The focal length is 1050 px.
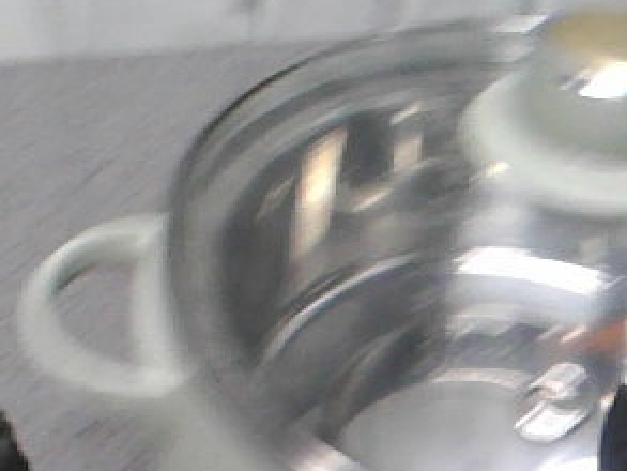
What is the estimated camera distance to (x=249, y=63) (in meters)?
0.660

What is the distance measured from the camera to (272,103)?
0.357 m

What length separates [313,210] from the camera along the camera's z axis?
0.370 meters

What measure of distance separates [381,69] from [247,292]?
107 mm

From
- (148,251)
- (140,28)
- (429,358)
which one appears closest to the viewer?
(148,251)

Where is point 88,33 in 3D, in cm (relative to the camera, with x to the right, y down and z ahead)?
(-13.6, -12.3, 64.9)

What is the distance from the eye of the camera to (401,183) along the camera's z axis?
39.7 centimetres

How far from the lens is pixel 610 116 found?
262 mm

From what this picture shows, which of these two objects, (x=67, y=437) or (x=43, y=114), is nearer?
(x=67, y=437)

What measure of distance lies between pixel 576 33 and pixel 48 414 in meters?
0.263

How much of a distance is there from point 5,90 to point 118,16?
82 millimetres

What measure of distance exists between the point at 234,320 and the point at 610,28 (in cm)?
12.9

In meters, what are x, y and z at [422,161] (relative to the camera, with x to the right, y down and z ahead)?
(0.041, -0.028, 0.398)

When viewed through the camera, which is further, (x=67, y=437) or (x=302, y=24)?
(x=302, y=24)

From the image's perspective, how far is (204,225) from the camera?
0.308 metres

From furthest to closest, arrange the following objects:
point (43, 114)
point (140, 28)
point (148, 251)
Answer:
point (140, 28), point (43, 114), point (148, 251)

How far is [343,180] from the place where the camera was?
0.379 m

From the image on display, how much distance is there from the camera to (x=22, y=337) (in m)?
0.460

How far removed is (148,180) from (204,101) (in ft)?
0.280

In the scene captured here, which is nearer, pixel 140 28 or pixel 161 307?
pixel 161 307

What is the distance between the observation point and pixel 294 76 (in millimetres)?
368

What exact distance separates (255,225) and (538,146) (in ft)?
0.330

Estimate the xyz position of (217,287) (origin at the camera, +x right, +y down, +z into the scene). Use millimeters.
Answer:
(-27, 15, 296)
